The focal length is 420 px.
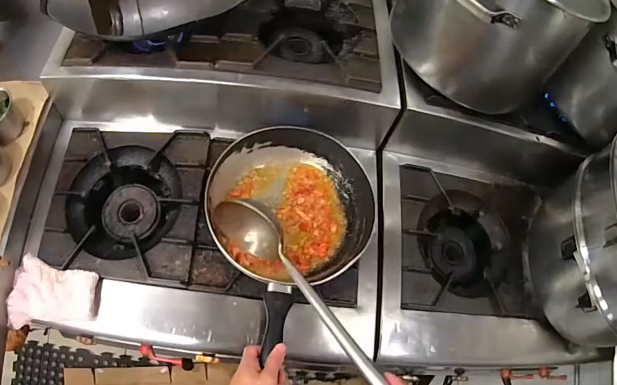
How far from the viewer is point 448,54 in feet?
2.322

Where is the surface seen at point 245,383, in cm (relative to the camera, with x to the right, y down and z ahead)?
(-7.4, 23.6, 46.9)

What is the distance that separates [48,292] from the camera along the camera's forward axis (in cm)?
60.1

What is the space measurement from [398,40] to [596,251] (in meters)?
0.532

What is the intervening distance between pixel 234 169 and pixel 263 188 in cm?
6.5

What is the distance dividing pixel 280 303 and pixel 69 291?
0.369 m

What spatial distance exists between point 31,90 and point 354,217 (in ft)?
2.312

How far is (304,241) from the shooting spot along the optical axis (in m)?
0.725

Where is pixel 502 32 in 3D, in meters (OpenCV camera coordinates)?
(0.339, -0.280, 0.620)

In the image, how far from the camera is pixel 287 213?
2.436ft

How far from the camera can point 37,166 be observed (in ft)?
2.414

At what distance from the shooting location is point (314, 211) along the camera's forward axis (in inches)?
29.36

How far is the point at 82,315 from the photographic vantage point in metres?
0.605

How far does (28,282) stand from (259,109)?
1.859 feet

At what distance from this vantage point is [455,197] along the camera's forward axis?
0.874 meters

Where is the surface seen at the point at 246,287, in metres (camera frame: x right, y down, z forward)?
(-0.104, 0.161, 0.688)

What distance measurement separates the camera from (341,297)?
730 mm
